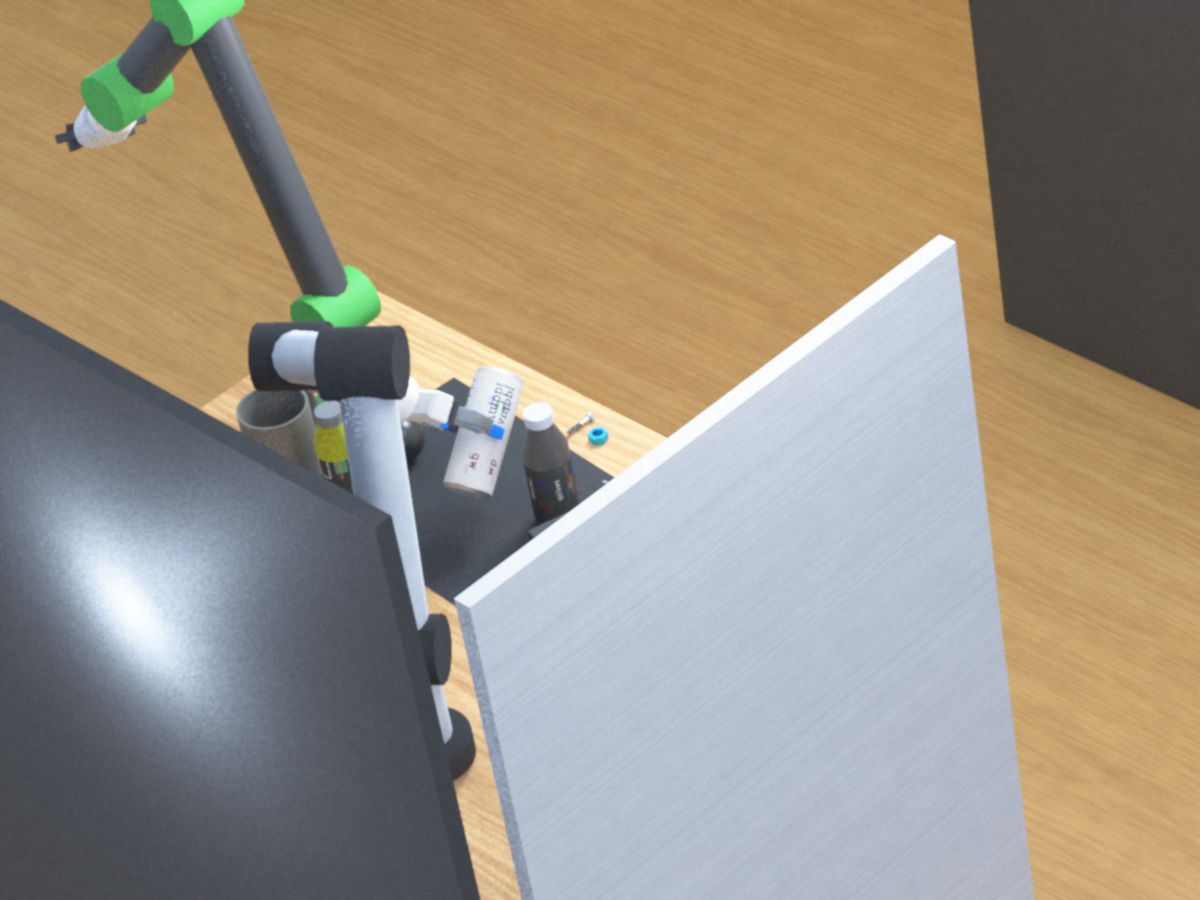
* **the can at pixel (482, 449) distance from lens:** 451 cm
* **viewer distance to the bottle at pixel (547, 465):** 449 cm
* **depth at the surface at (586, 385):** 617 cm
* **the nut at pixel (598, 436) depth from viewpoint:** 465 cm
